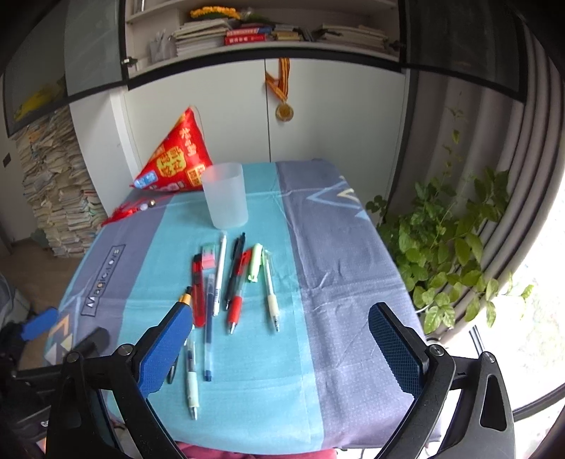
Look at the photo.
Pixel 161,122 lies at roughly 61.4cm from the camera.
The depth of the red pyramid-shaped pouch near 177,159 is 40.0cm.
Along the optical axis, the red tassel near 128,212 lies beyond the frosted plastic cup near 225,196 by 8.9cm.
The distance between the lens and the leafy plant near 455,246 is 44.9cm.
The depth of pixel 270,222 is 37.8cm.
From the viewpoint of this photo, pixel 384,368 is 18.8cm away.
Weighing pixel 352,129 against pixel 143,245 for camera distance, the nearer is pixel 143,245.
